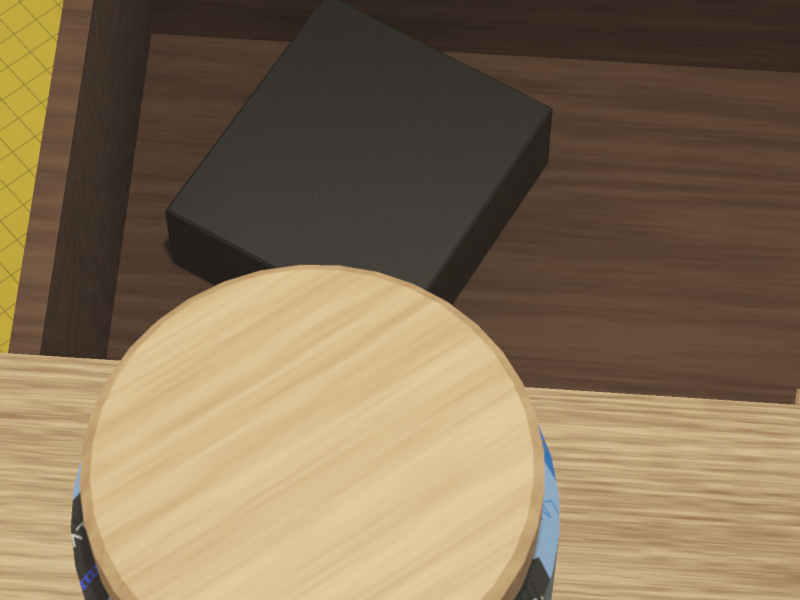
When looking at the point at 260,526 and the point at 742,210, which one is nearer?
the point at 260,526

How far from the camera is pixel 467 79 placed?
2.666 feet

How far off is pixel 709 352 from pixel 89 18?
20.9 cm

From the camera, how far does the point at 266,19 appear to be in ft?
2.782

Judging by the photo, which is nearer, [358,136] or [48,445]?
[48,445]

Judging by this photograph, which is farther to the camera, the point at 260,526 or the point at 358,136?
the point at 358,136

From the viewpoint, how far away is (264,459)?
1.550ft

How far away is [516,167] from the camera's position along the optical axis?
80.3cm

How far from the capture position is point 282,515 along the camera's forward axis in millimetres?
468

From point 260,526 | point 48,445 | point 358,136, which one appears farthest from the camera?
point 358,136

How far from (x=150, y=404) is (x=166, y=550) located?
28mm

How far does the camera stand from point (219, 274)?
2.652 ft

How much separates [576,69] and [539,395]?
0.753 ft

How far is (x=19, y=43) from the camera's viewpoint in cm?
104.1

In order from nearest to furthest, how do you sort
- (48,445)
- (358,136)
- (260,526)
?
1. (260,526)
2. (48,445)
3. (358,136)

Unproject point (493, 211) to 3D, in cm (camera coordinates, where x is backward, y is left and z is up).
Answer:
(-80.4, -2.7, 2.6)

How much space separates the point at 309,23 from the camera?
822mm

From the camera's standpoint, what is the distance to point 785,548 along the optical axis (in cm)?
62.7

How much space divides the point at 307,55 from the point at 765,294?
0.153m

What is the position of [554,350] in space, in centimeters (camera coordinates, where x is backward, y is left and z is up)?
(-80.8, -4.5, -1.5)

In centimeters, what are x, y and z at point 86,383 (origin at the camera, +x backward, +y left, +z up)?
(-64.7, 7.4, -2.0)

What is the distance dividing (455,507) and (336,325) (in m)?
0.041

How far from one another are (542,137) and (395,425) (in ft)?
1.144
